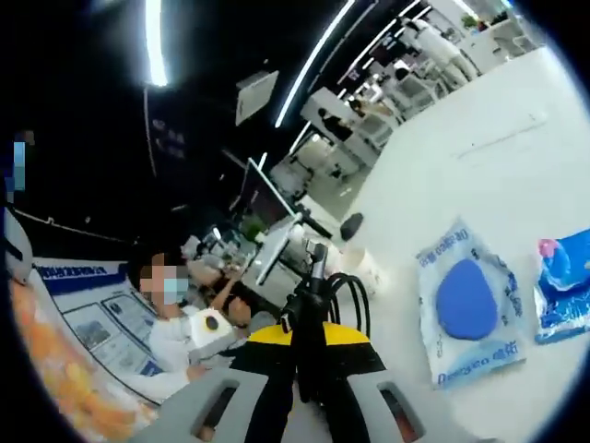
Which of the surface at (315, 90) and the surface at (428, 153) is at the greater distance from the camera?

the surface at (315, 90)

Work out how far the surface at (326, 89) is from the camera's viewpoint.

approx. 4.37 m

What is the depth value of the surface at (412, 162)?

approx. 0.53 m

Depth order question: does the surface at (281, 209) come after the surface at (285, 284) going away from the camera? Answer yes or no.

no

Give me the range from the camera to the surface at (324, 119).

approx. 3.11 m

